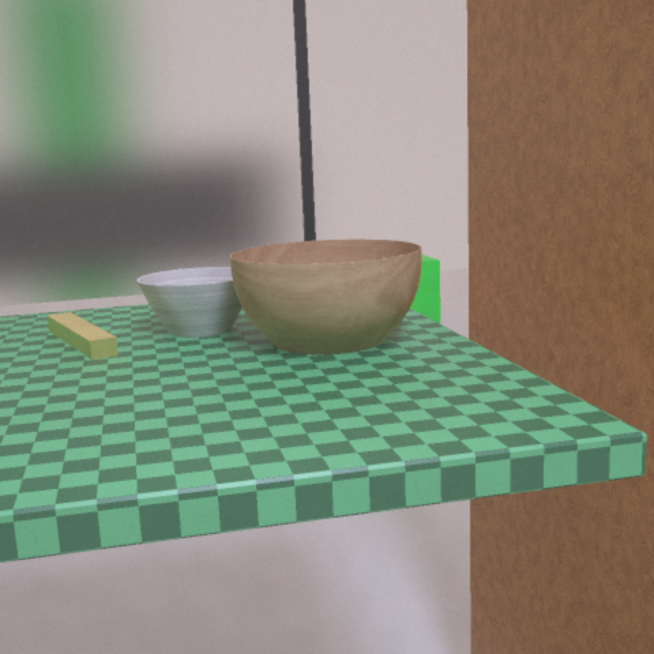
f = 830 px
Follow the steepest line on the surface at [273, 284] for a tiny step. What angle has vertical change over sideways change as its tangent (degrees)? 85 degrees
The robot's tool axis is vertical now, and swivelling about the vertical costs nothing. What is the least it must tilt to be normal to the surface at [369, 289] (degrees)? 81 degrees
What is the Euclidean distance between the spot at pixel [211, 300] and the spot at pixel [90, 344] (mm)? 126mm
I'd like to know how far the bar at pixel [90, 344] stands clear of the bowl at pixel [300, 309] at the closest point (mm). 120mm
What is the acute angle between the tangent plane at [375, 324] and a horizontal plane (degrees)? 58 degrees
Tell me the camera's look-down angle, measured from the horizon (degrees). 12 degrees
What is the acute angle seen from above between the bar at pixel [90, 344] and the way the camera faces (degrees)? 31 degrees
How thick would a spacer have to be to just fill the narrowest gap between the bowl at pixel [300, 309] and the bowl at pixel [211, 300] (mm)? 7mm
